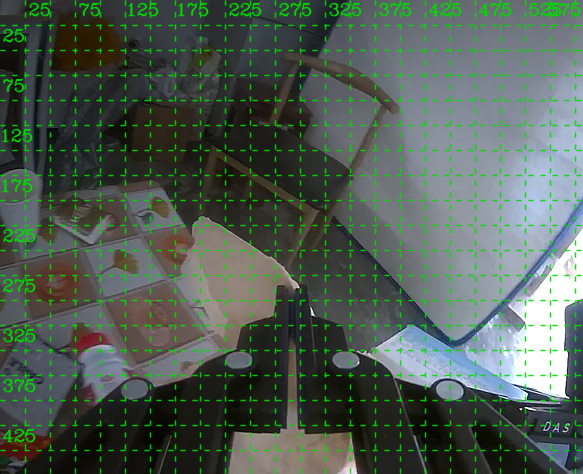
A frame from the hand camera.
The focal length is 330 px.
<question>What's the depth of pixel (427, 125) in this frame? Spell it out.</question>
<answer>One hundred twenty-two centimetres.</answer>
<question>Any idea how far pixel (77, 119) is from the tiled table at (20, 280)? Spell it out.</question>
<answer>One hundred fourteen centimetres.</answer>
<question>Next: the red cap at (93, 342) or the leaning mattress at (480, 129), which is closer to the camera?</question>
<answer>The red cap.</answer>
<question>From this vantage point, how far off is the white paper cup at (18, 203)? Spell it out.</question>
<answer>Thirty-one centimetres.</answer>
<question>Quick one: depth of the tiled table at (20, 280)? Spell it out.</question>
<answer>Thirty-two centimetres.</answer>
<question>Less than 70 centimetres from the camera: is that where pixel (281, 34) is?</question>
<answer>No.</answer>
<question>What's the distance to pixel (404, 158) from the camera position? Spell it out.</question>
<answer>One hundred thirty-one centimetres.</answer>
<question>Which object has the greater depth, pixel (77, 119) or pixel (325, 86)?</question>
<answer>Pixel (325, 86).</answer>
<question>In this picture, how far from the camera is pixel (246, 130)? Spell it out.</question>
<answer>One hundred six centimetres.</answer>
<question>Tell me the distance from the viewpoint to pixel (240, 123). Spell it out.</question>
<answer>One hundred thirty-two centimetres.</answer>
